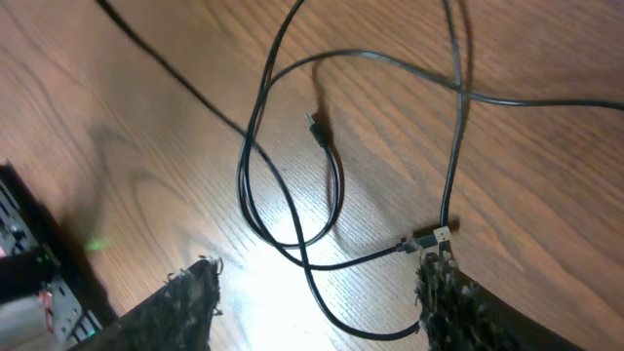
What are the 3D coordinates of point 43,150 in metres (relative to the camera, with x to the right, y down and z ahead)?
(-0.407, -0.036, 0.480)

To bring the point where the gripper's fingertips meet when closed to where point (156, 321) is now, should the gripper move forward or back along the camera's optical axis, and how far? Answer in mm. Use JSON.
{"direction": "back", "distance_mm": 25}

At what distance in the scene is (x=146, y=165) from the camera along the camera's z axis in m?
0.399

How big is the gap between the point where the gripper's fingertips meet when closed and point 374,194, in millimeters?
208

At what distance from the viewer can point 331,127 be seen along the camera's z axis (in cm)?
30.8

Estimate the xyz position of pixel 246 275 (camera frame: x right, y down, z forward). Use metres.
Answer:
(-0.069, 0.111, 0.346)

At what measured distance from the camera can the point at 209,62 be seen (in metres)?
0.362

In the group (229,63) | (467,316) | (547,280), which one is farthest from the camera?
(229,63)

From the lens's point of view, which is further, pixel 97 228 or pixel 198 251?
pixel 97 228

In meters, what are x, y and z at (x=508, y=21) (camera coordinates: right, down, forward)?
(0.161, -0.123, 0.253)

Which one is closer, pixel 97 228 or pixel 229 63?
pixel 229 63

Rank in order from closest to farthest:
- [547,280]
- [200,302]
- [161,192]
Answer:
[200,302], [547,280], [161,192]

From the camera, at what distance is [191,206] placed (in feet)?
1.223

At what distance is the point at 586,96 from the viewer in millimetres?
234

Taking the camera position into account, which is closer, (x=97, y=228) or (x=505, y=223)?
(x=505, y=223)

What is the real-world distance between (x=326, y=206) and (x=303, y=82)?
12.6cm

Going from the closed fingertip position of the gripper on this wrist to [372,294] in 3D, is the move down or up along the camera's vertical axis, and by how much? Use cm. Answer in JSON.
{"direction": "down", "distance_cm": 7.8}

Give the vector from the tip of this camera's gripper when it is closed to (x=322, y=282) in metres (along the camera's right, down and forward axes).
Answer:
(0.013, 0.072, 0.218)

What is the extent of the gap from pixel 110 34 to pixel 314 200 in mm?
363

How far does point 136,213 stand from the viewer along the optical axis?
1.333 feet

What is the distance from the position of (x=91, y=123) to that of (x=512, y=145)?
50.6 cm

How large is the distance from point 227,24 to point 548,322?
0.411 m

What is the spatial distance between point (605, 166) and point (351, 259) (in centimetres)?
21.0

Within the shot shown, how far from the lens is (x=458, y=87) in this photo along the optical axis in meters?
0.266

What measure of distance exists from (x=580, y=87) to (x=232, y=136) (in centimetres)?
31.2

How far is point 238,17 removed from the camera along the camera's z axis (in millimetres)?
347

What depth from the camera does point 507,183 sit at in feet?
0.832
